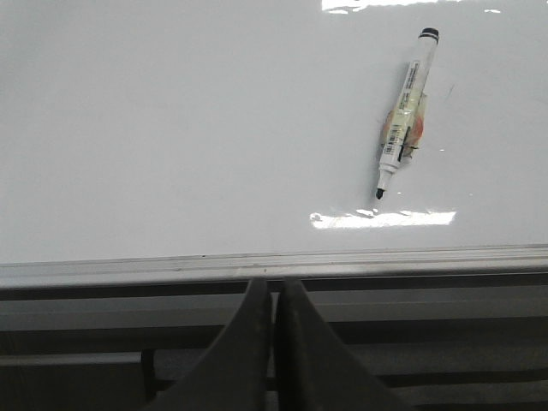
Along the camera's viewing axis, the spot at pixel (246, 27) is 35.7 cm out.
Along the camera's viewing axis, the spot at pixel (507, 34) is 34.9 cm out.
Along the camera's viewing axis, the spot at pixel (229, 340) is 8.0 cm out.
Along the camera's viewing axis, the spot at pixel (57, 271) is 32.3 cm out.
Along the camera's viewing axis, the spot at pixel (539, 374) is 38.6 cm out.
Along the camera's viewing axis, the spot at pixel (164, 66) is 35.3 cm out.
